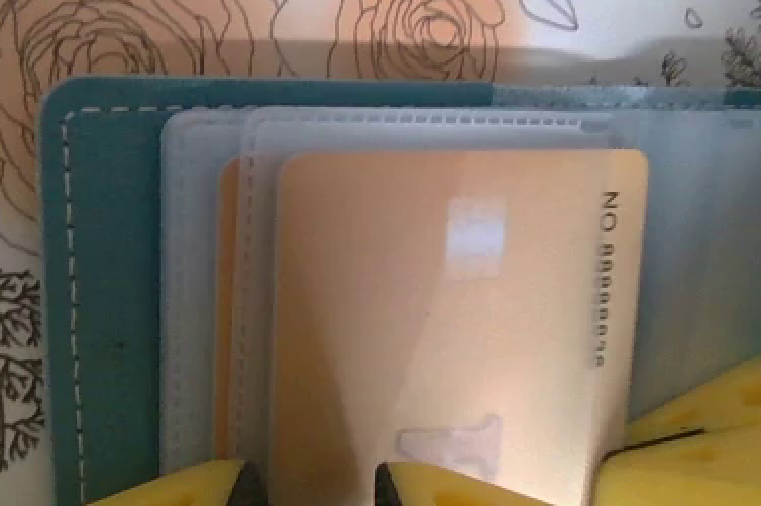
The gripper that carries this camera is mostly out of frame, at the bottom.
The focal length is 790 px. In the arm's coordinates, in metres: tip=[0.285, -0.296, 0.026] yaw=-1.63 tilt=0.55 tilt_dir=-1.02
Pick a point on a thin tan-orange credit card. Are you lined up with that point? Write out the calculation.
Thin tan-orange credit card: pixel (455, 309)
Spot straight below the gripper: (311, 493)
Offset right in the image ≈ 0.019 m
Offset up in the image ≈ 0.020 m
Image right, in the arm's axes = (cos(yaw), sin(yaw)) = (cos(-1.63), sin(-1.63)) = (-0.059, -0.998)
Image up, in the arm's axes = (-sin(yaw), cos(yaw)) = (0.998, -0.059)
Move = offset right · image right + offset up · image up = 0.019 · (-0.059, -0.998) + 0.020 · (0.998, -0.059) = (0.019, -0.020) m
Goal = tip + move = (0.285, -0.296) + (0.019, -0.020) = (0.304, -0.316) m
Distance to move = √(0.019² + (-0.020)²) = 0.028 m
Lined up (within 0.02 m)? 0.028 ≥ 0.02, so no
